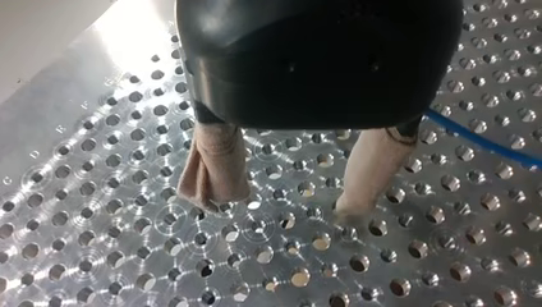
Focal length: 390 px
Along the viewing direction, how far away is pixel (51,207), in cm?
About 20.5 cm.

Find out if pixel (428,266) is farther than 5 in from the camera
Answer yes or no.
yes

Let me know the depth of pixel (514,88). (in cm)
Depth: 22.2 cm.

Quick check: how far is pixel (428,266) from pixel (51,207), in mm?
Straight line: 191 mm.

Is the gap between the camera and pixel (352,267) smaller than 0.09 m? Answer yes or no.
no

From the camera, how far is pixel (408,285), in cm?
Approximately 17.5 cm.

